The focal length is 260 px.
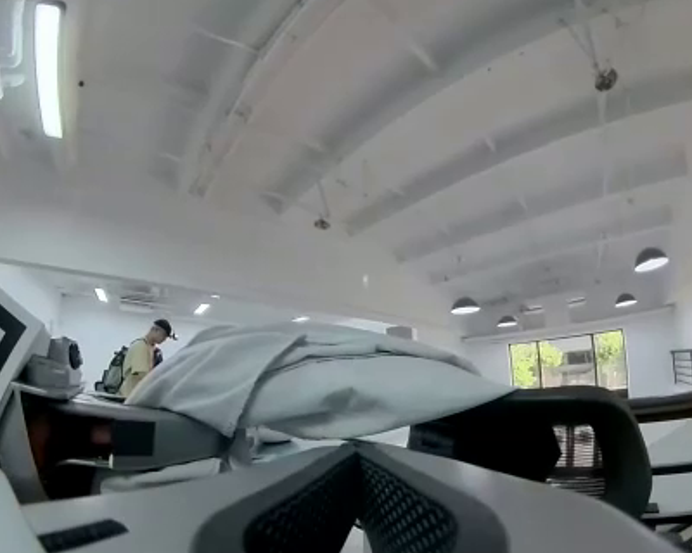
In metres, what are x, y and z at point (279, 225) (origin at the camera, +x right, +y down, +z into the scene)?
(-1.156, -0.904, 4.530)

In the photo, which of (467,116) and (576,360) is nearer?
(467,116)

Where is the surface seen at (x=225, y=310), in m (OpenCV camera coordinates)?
(-2.939, 0.760, 6.034)

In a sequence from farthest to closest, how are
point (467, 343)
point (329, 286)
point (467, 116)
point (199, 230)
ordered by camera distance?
point (467, 343)
point (329, 286)
point (199, 230)
point (467, 116)

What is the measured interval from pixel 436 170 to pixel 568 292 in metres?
5.373

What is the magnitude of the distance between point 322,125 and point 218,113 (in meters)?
1.178

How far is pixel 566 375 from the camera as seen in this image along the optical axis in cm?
557.3

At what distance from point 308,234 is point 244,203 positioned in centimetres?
125.9

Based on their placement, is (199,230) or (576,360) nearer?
(199,230)

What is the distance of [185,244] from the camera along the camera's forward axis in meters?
3.643

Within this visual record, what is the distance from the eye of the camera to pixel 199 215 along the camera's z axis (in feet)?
12.397

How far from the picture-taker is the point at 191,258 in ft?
12.070

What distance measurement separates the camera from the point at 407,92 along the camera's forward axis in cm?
250.8

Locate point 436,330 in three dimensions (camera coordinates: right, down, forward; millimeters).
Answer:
(2558, 1489, 6943)

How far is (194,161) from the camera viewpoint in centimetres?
300.7

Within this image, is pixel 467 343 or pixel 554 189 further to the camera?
pixel 467 343

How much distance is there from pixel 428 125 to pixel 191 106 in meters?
2.708

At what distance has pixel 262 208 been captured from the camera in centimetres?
434.6

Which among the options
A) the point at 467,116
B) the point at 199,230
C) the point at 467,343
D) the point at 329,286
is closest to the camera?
the point at 467,116

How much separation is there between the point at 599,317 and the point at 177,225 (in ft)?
30.522

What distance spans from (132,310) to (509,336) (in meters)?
10.473

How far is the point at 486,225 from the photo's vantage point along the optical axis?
4600 millimetres

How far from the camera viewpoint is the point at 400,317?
6.101 meters
